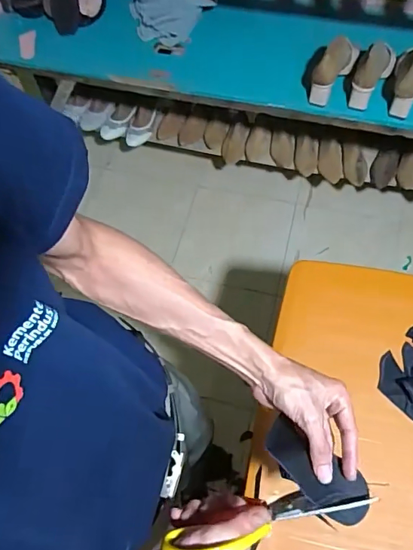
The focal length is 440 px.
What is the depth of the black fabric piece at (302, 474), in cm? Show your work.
Opposite edges: (265, 440), (365, 515)
Physical size across the line of sight ≈ 13.3 cm
Size in the image = sqrt((365 - 265)^2 + (515 - 440)^2) = 125 px
Distance from the camera = focal length * physical size / size in the image = 440 * 13.3 / 125 = 46.8 cm
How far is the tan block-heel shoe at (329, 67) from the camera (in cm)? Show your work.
Opposite edges: (349, 40), (311, 104)
Physical size across the line of sight ≈ 18.8 cm
Size in the image = sqrt((349 - 311)^2 + (104 - 40)^2) = 74 px
Distance from the camera = focal length * physical size / size in the image = 440 * 18.8 / 74 = 111.8 cm
